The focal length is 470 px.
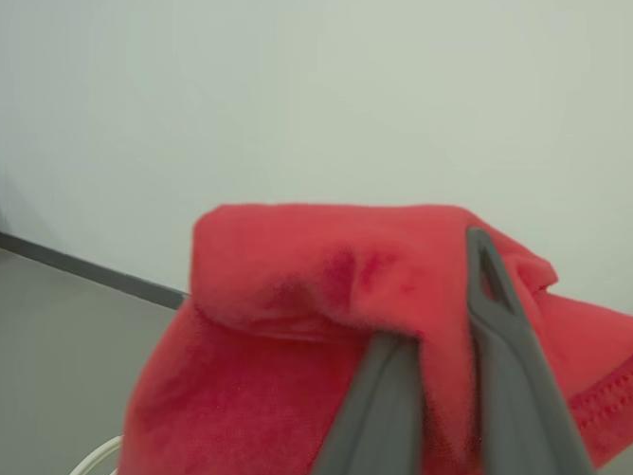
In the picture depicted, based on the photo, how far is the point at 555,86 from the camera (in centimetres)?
44.7

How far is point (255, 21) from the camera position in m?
0.61

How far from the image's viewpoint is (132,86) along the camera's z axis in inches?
30.08

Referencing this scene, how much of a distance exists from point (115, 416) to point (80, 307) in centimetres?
30.2

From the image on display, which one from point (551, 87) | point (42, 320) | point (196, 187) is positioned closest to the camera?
point (551, 87)

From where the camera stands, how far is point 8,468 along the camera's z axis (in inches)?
27.16

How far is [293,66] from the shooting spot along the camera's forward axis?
1.988ft

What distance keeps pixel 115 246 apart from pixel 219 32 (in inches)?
19.08

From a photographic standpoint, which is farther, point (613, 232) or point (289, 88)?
point (289, 88)

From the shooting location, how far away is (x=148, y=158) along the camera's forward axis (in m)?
0.82

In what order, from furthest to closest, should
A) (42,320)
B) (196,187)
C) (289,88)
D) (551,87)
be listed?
(42,320) > (196,187) > (289,88) > (551,87)

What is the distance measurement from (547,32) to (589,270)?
0.902 ft

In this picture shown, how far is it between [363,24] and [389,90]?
78 mm

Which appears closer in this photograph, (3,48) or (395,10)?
(395,10)

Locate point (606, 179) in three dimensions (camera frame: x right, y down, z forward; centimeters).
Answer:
(31.1, -6.3, 45.6)

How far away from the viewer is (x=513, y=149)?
0.50 m

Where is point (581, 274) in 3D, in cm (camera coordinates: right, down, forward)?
(31.4, 4.5, 51.4)

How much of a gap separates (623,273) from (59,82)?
88.1cm

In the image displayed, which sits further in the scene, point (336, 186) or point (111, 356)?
point (111, 356)

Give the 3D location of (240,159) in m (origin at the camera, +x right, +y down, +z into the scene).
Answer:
(-0.105, -0.113, 0.718)

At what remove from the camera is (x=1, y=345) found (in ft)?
2.94

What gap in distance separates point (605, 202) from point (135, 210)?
746mm

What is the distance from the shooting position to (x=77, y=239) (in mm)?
1012
